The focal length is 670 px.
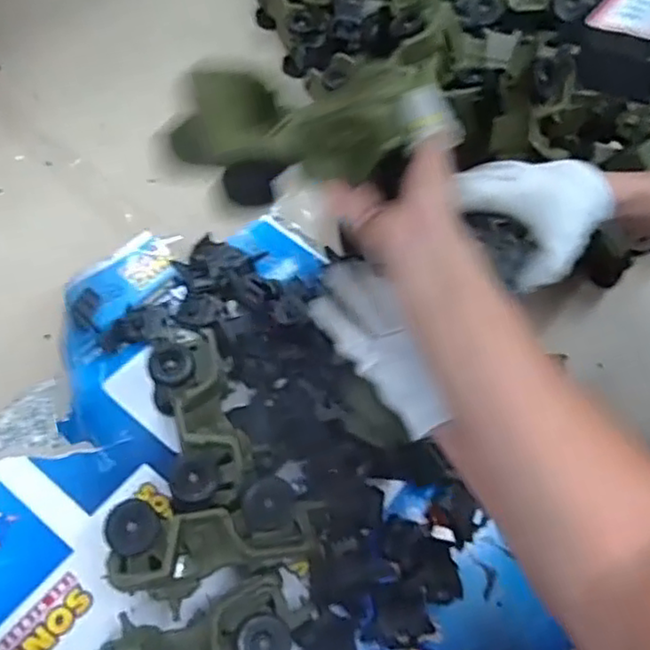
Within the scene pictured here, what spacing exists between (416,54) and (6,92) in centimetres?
52.3

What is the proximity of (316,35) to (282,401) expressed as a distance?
1.735 feet

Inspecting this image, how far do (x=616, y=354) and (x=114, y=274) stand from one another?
594mm

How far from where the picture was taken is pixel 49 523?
60.8cm

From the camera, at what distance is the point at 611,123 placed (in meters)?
0.889

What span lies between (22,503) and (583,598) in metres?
0.494

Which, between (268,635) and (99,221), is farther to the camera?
(99,221)

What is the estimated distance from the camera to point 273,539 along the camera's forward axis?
1.822ft

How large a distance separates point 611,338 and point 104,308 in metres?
0.595

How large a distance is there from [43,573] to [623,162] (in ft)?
2.479

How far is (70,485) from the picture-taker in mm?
632

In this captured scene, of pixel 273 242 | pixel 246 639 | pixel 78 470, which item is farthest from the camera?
pixel 273 242

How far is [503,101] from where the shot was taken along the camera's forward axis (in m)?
0.784

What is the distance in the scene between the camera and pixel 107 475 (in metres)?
0.644

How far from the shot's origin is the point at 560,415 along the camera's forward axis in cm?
34.8

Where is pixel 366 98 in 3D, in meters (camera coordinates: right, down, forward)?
(0.027, -0.148, 0.439)

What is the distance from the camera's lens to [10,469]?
0.626 meters

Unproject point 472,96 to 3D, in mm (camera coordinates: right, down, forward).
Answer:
(178, -275, 807)

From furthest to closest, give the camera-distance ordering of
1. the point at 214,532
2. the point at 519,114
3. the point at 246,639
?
the point at 519,114
the point at 214,532
the point at 246,639

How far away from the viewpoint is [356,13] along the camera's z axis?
2.848 ft

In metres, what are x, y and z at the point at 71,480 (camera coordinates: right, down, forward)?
(-0.240, 0.147, 0.635)

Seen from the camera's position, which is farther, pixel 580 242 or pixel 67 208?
pixel 67 208

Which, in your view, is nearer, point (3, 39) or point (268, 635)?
point (268, 635)
